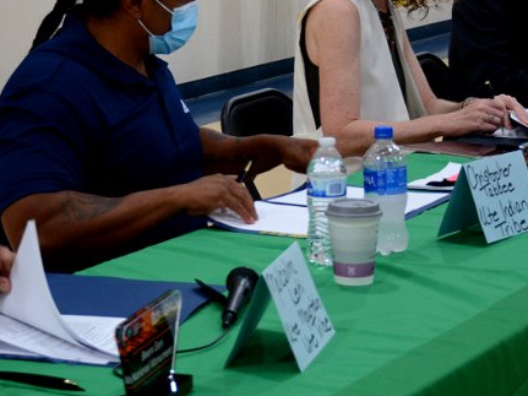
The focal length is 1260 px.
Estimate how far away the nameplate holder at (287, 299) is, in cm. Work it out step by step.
Edge pixels: (282, 251), (233, 365)
Real span parallel to the image plane ≈ 15.8 cm
Apparent span = √((282 − 233)² + (365 − 251)²) = 124 px
Depth = focal length × real span ÷ apparent span = 1260 × 15.8 ÷ 124 = 160.5 cm
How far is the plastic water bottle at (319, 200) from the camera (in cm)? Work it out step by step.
Edge pixels: (326, 137), (326, 266)
Real span parallel to the image plane ≈ 22.3 cm
Apparent span = 266 − 137 = 129 px
Depth = focal length × real span ÷ apparent span = 1260 × 22.3 ÷ 129 = 217.8 cm
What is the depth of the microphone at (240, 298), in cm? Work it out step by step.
Edge pixels: (250, 268), (222, 329)
Real span parallel to the image plane ≈ 9.7 cm
Apparent span = √((250 − 222)² + (329 − 268)²) = 67 px
Depth = focal length × real span ÷ apparent span = 1260 × 9.7 ÷ 67 = 182.4 cm
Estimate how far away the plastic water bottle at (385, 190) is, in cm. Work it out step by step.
Edge pixels: (383, 125), (389, 254)
Real span parallel to the image plane ≈ 21.8 cm
Apparent span = √((389 − 383)² + (254 − 125)²) = 129 px
Depth = focal length × real span ÷ apparent span = 1260 × 21.8 ÷ 129 = 212.9 cm
